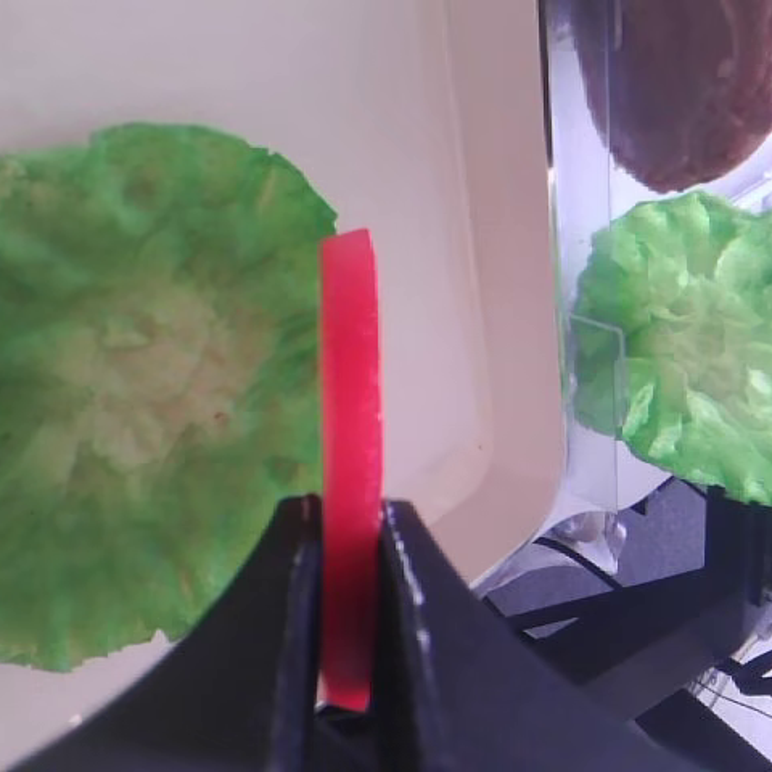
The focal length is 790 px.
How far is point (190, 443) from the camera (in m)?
0.180
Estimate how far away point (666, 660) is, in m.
0.452
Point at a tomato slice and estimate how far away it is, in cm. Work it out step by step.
Pixel: (351, 390)
Endpoints: (352, 232), (352, 710)
Size in pixels = 710 - 232 = 478 px
Physical size ≈ 6.4 cm
Depth = focal length * physical size / size in pixels = 790 * 6.4 / 478 = 10.6 cm
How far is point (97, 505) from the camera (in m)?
0.172
